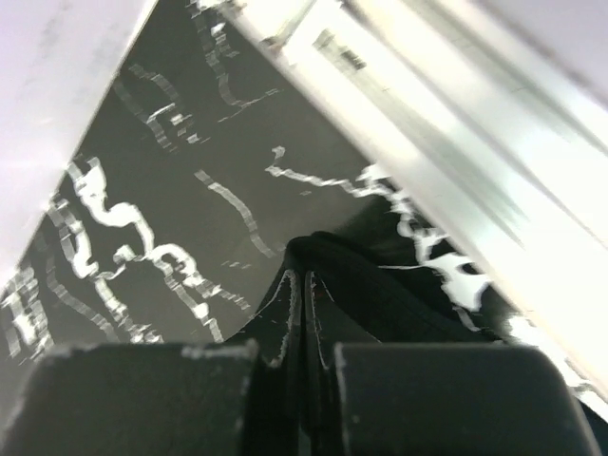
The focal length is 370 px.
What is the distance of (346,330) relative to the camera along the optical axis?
0.290 ft

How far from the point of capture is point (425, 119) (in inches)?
5.76

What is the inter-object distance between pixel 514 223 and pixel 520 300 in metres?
0.028

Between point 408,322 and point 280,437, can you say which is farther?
point 408,322

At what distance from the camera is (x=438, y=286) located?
134 mm

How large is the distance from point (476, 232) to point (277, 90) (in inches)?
3.73

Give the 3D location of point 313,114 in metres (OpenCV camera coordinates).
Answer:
(0.002, -0.046, 0.147)

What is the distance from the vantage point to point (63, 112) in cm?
18.8

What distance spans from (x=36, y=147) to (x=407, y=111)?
0.616 feet

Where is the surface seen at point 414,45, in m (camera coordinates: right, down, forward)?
(0.048, -0.083, 0.165)

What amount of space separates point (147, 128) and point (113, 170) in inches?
1.35

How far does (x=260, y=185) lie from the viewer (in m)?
0.161

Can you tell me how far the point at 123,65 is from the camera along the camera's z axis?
18.8 centimetres

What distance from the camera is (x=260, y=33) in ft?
0.559

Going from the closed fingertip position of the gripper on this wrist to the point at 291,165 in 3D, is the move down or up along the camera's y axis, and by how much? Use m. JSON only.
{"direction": "up", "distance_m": 0.047}

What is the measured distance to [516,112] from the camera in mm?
153

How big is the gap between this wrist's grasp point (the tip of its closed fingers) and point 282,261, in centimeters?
1.6

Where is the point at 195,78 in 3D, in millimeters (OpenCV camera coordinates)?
(-52, -70, 169)

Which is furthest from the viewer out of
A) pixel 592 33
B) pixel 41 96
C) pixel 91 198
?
pixel 91 198

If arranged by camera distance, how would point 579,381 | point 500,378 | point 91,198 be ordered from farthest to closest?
point 91,198 > point 579,381 > point 500,378

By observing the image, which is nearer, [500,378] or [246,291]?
[500,378]

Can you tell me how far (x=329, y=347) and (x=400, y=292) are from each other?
66 mm

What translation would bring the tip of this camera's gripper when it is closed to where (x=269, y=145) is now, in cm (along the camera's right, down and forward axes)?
(-1.4, -5.6, 0.8)

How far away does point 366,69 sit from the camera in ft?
0.501

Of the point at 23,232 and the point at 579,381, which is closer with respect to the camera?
the point at 579,381

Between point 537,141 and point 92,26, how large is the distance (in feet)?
0.651

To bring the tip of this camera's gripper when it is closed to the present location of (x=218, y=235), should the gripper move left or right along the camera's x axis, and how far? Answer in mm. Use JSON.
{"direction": "left", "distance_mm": 40}
